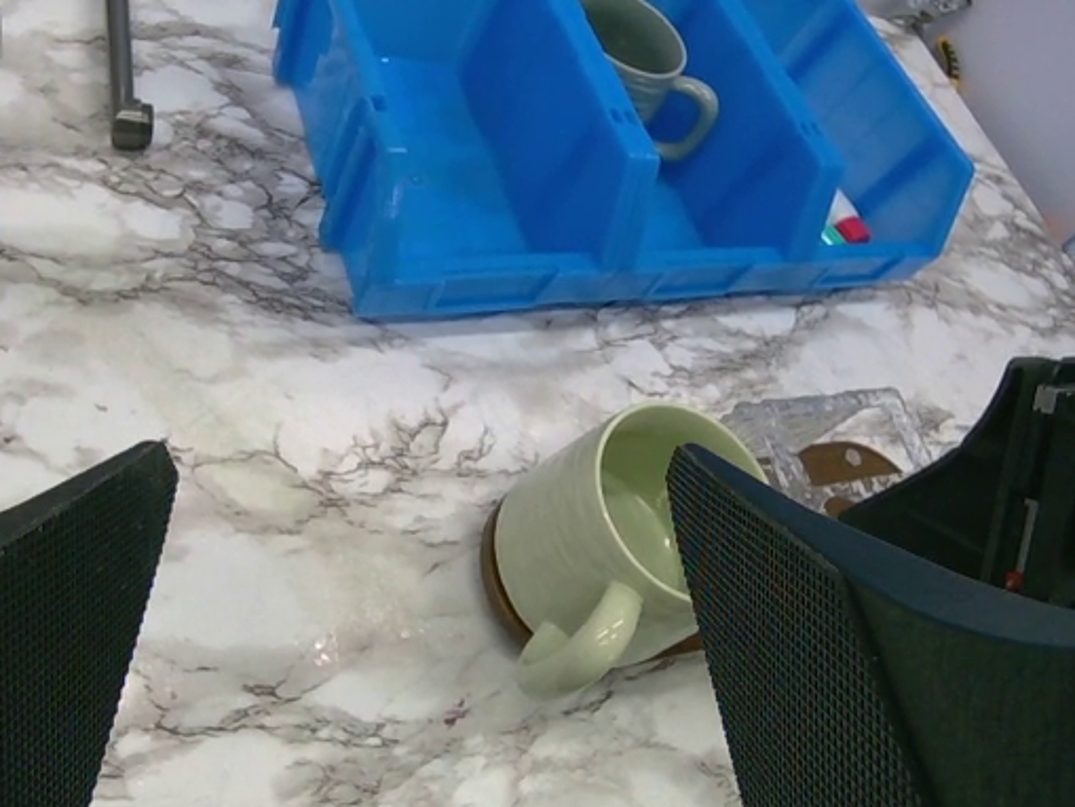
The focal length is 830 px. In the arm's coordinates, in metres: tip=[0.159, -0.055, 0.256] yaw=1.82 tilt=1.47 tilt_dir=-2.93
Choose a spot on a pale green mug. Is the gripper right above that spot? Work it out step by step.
Pale green mug: pixel (588, 556)
Where the gripper would land: (234, 713)
Offset right in the image ~ 0.119 m
Offset up in the image ~ 0.050 m
Image right, in the arm's axes = (cos(yaw), sin(yaw)) = (cos(1.82), sin(1.82)) = (-0.247, 0.969)
Image up, in the arm's axes = (-sin(yaw), cos(yaw)) = (-0.969, -0.247)
Move = offset right * image right + offset up * image up = 0.119 * (-0.247, 0.969) + 0.050 * (-0.969, -0.247) = (-0.078, 0.103) m
Target = tip + move = (0.159, -0.055) + (-0.078, 0.103) = (0.081, 0.048) m
Distance to move = sqrt((-0.078)**2 + 0.103**2) = 0.129 m
Lined up (within 0.02 m)? 0.129 >= 0.02, so no
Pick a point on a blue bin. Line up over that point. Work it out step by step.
Blue bin: pixel (495, 178)
Where the gripper would land: (234, 713)
Offset right in the image ~ 0.123 m
Offset up in the image ~ 0.345 m
Image right, in the arm's axes = (cos(yaw), sin(yaw)) = (cos(1.82), sin(1.82)) = (-0.247, 0.969)
Image up, in the arm's axes = (-sin(yaw), cos(yaw)) = (-0.969, -0.247)
Move = offset right * image right + offset up * image up = 0.123 * (-0.247, 0.969) + 0.345 * (-0.969, -0.247) = (-0.365, 0.034) m
Target = tip + move = (0.159, -0.055) + (-0.365, 0.034) = (-0.206, -0.021) m
Distance to move = sqrt((-0.365)**2 + 0.034**2) = 0.367 m
Lined up before the move (within 0.02 m)? 0.367 >= 0.02, so no
